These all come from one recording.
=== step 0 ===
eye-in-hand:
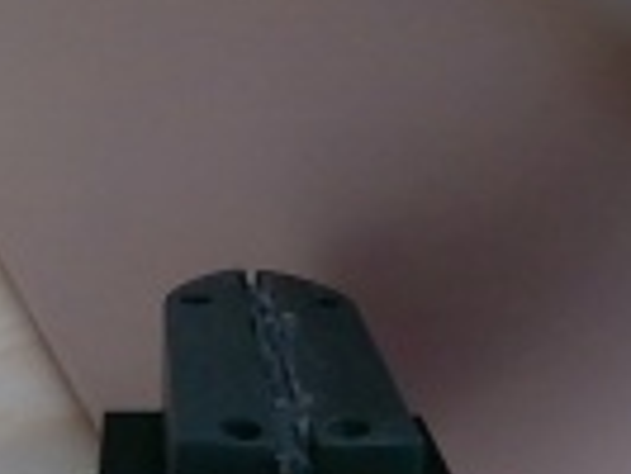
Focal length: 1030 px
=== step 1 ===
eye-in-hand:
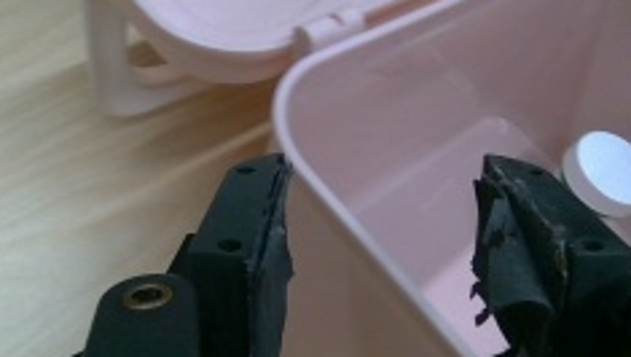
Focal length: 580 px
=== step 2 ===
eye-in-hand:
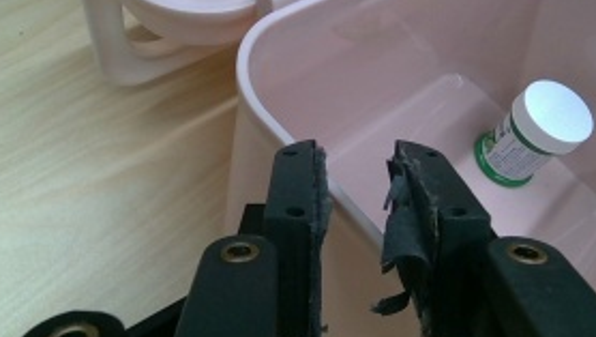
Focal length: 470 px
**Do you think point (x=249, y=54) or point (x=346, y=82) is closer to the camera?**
point (x=249, y=54)

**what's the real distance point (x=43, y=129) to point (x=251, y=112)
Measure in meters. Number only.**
0.182

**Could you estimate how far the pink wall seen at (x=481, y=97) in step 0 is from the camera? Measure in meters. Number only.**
0.080

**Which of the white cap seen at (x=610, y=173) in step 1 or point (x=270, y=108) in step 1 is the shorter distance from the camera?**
white cap seen at (x=610, y=173) in step 1

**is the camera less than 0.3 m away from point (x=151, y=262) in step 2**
yes

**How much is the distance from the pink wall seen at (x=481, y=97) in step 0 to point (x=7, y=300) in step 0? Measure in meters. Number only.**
0.131

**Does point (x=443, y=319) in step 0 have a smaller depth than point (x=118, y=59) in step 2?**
yes

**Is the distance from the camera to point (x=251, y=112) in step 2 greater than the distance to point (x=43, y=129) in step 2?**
no

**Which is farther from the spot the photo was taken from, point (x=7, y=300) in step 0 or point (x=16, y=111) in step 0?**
point (x=7, y=300) in step 0

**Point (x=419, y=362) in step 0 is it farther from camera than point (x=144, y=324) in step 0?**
no

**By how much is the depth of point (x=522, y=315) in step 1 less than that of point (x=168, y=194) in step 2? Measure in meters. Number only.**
0.153

